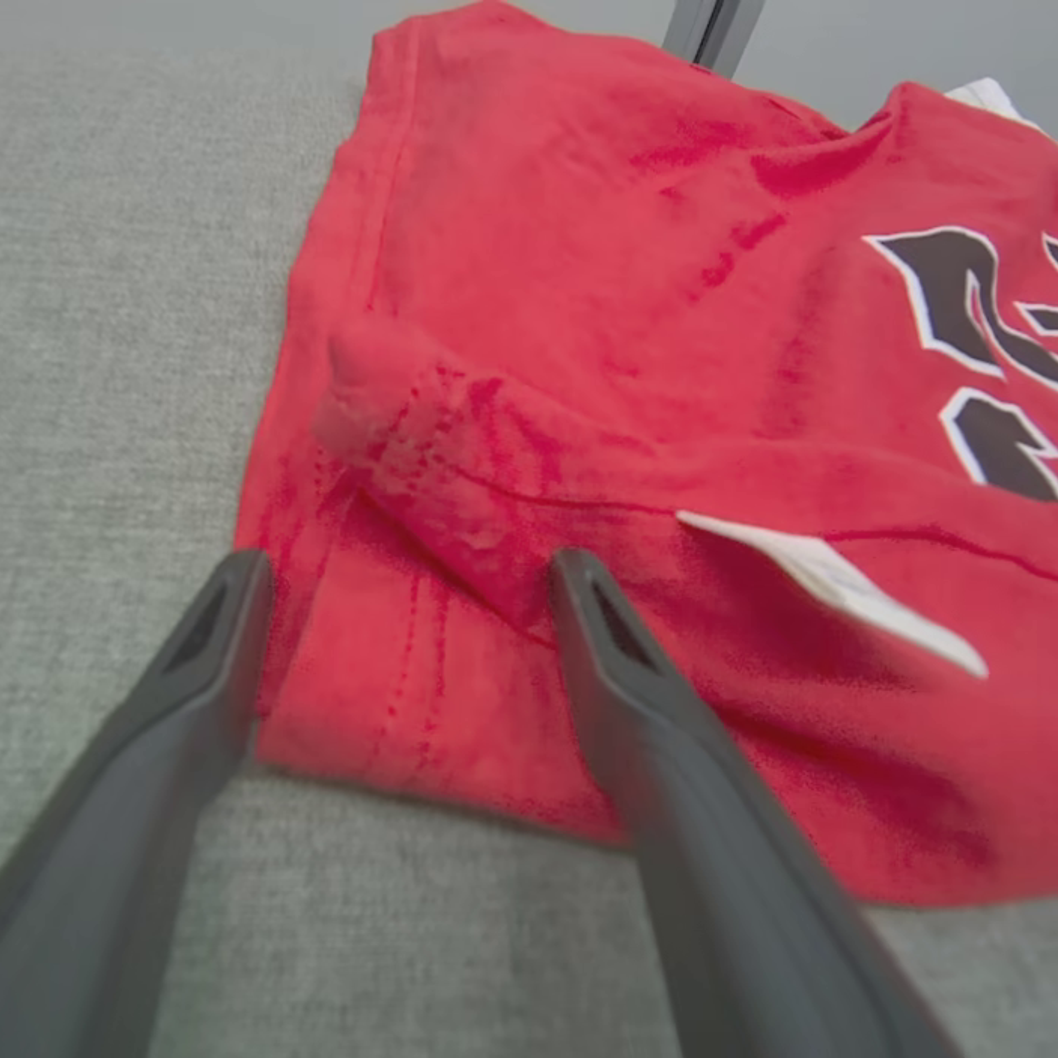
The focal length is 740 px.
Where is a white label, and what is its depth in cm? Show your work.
Location: (805, 559)
Edge pixels: (737, 522), (987, 665)
Size in pixels = √((987 - 737)² + (665 - 522)²) = 288 px
Physical size ≈ 3.9 cm
Depth = focal length × physical size / size in pixels = 740 × 3.9 / 288 = 10.0 cm
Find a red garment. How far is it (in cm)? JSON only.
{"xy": [665, 298], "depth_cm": 16.5}
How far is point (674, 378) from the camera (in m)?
0.148
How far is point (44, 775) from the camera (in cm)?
8.8
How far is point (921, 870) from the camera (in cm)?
9.4
